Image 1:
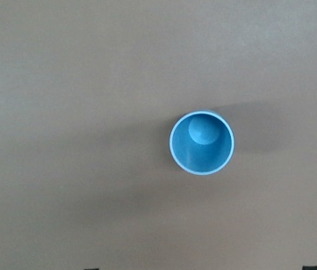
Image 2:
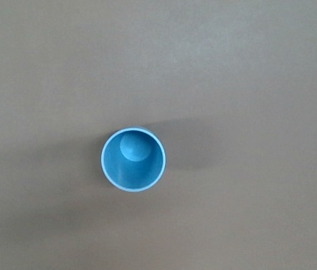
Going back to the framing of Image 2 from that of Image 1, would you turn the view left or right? right
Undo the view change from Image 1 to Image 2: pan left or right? left
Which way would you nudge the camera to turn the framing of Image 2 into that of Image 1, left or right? left
